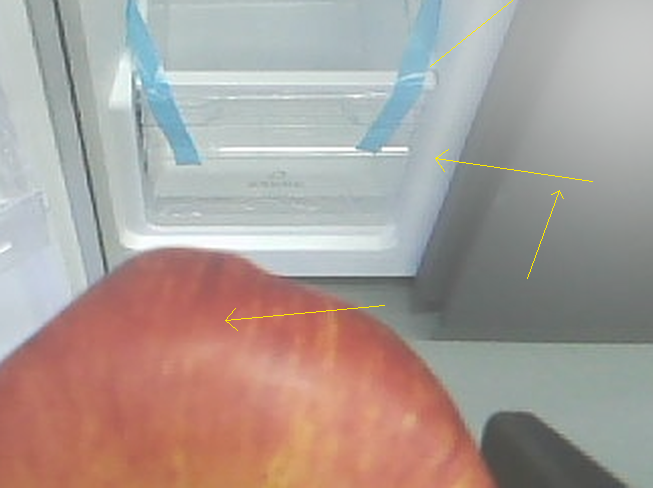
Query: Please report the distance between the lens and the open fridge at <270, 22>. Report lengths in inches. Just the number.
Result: 51.0
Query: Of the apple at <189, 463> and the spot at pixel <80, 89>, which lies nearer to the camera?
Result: apple at <189, 463>
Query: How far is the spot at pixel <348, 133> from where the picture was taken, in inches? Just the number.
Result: 40.7
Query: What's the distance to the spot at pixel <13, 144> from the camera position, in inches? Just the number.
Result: 29.5
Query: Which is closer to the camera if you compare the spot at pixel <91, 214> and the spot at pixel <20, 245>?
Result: spot at pixel <20, 245>
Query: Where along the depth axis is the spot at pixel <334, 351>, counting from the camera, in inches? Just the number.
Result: 3.7
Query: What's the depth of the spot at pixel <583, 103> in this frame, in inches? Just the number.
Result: 33.2
